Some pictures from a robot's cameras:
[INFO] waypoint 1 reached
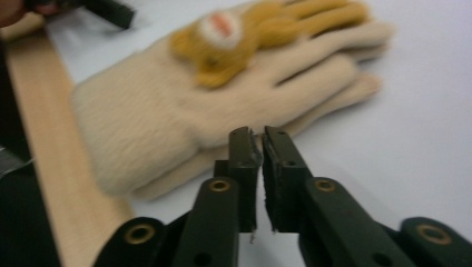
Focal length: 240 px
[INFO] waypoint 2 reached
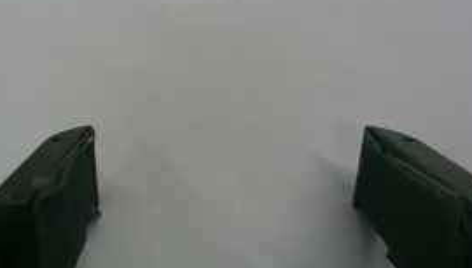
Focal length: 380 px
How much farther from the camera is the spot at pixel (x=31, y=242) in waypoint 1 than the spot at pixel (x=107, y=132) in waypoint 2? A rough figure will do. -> 42 mm
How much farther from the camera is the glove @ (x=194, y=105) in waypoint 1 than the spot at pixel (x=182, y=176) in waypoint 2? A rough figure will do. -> 23 mm
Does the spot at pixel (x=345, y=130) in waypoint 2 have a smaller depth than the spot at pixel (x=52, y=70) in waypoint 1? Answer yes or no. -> Yes
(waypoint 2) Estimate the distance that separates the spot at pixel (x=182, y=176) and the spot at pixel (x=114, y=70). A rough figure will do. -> 45 mm
